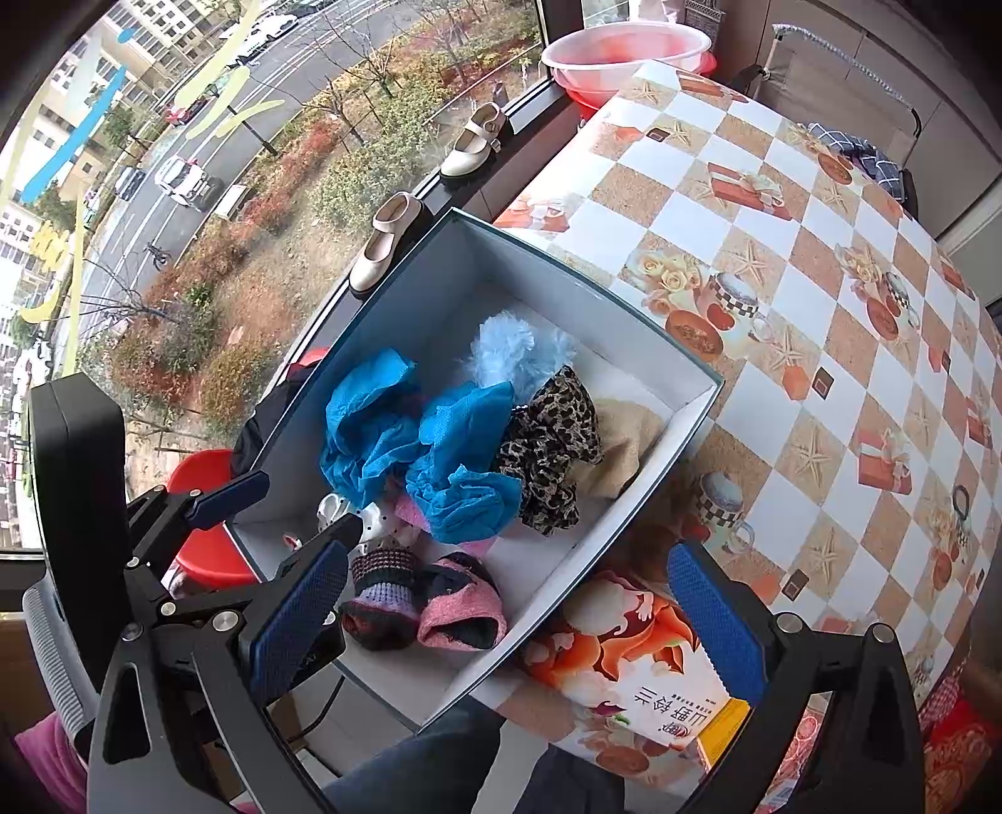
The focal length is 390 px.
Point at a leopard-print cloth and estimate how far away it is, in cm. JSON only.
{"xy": [555, 431], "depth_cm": 23.1}
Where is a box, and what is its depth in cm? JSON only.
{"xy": [468, 270], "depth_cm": 29.2}
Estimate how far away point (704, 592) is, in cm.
8.2
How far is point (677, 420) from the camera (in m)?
0.246
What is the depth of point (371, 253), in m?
0.716
